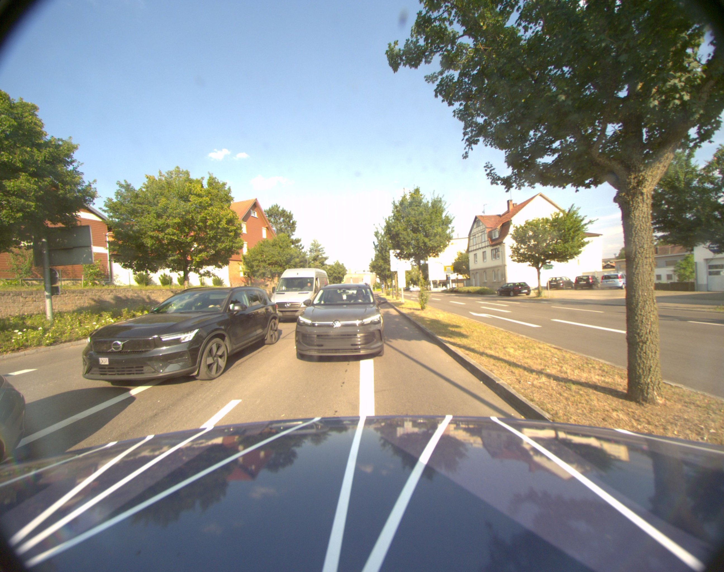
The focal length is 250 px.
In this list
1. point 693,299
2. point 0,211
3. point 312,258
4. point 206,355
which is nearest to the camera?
point 206,355

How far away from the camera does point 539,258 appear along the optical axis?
72.3 ft

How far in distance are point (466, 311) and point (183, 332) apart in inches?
546

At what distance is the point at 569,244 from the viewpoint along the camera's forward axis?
63.5ft

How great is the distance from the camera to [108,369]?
3489mm

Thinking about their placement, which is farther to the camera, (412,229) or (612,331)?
(412,229)

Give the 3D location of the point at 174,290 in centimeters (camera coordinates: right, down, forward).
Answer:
(-1673, 10, 2253)

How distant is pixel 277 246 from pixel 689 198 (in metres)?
26.3

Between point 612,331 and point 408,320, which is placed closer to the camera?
point 612,331

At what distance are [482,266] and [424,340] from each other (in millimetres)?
35925

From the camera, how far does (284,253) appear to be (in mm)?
24523

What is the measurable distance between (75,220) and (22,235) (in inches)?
61.9

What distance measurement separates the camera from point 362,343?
473cm

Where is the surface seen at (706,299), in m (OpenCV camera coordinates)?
(19.95, 0.63, 14.80)

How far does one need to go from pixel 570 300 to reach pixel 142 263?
28.1 metres

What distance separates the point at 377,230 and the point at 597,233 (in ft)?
248

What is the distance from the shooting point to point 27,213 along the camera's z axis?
276 inches

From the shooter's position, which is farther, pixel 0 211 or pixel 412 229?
pixel 412 229

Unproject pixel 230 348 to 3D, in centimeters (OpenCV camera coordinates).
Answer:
(-259, 116, 495)

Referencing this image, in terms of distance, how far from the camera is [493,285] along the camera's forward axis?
36.3m

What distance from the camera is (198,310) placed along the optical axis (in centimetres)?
607

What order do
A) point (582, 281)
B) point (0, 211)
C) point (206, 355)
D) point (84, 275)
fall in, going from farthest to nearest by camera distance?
point (582, 281)
point (84, 275)
point (0, 211)
point (206, 355)

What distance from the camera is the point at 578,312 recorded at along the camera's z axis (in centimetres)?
1245
